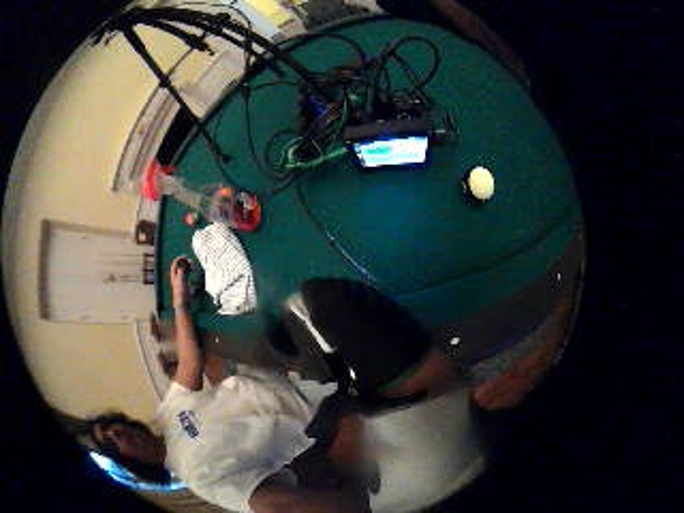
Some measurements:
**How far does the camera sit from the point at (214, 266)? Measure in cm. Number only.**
42.8

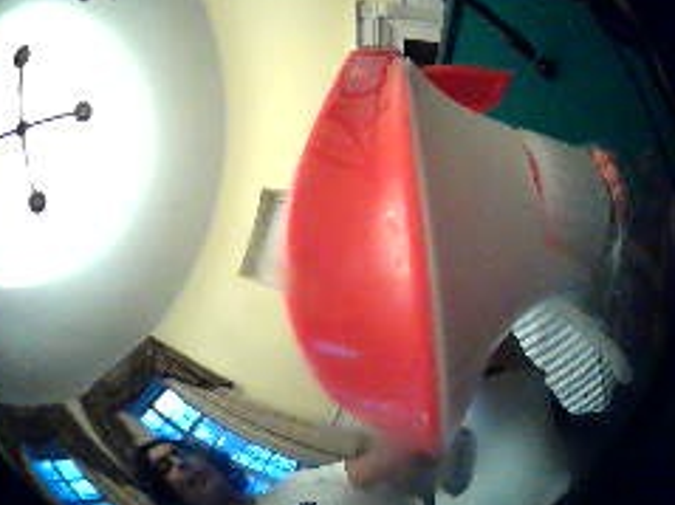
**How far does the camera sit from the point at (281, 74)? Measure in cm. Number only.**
226.2

